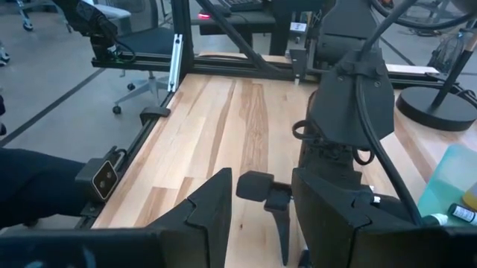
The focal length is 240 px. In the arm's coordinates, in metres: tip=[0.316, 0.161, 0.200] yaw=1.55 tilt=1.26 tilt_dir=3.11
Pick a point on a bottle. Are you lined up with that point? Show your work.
Bottle: at (457, 211)
Going straight down, the gripper lands: below the picture
Error right in the picture ≈ 0.310 m
Error up in the picture ≈ 0.127 m
Picture right, in the arm's axes = (cos(yaw), sin(yaw)) = (cos(1.55), sin(1.55)) = (0.021, 1.000)
Picture up, in the arm's axes = (-sin(yaw), cos(yaw)) = (-1.000, 0.021)
Move = error right · picture right + error up · picture up = 0.310 · (0.021, 1.000) + 0.127 · (-1.000, 0.021) = (-0.120, 0.313) m
Goal = tip + move = (0.316, 0.161) + (-0.120, 0.313) = (0.196, 0.474) m
Distance to move = √((-0.120)² + 0.313²) = 0.335 m
Lined up (within 0.02 m)? 0.335 ≥ 0.02, so no
